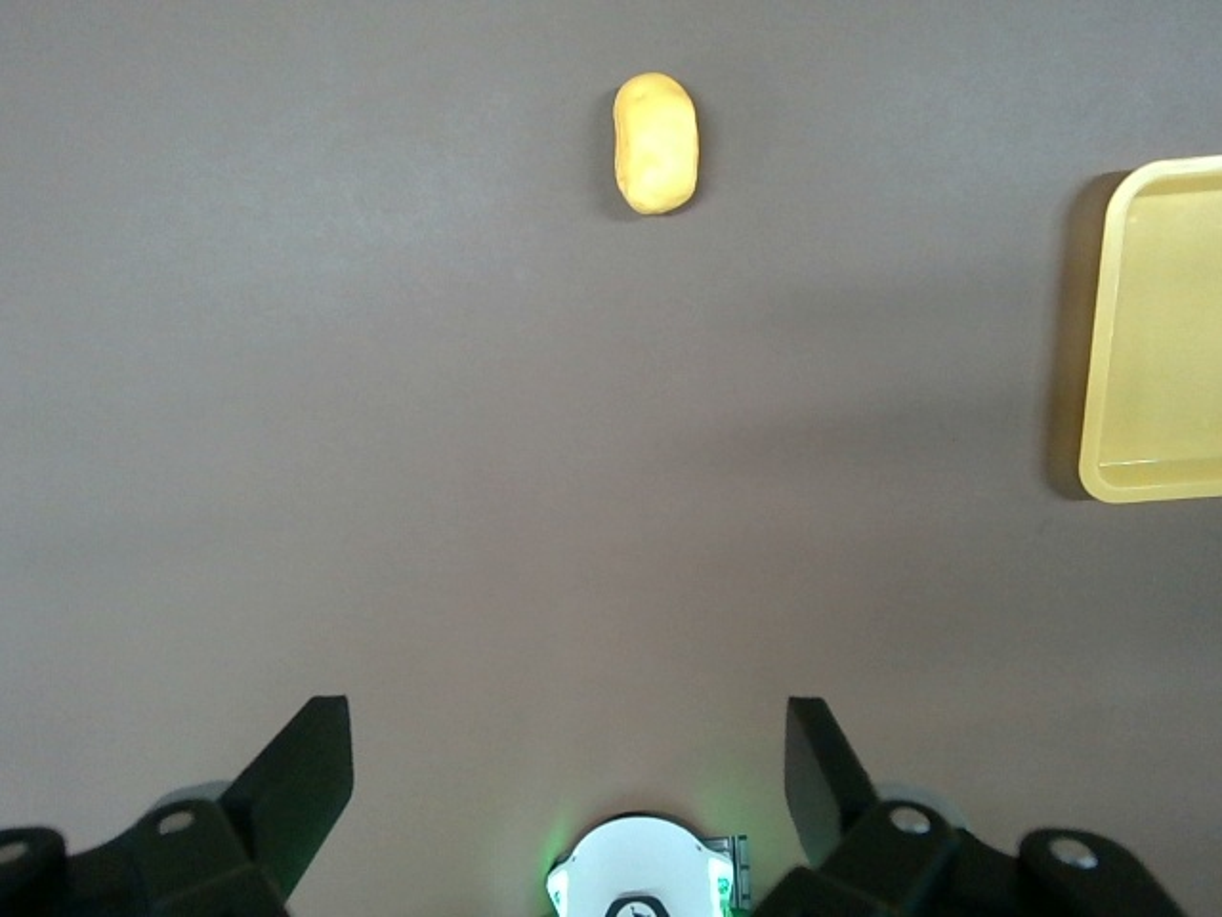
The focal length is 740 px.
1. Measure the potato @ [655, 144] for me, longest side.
approximately 9.2 cm
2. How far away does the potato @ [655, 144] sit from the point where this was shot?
approximately 50.0 cm
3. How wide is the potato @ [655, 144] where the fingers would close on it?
approximately 6.1 cm
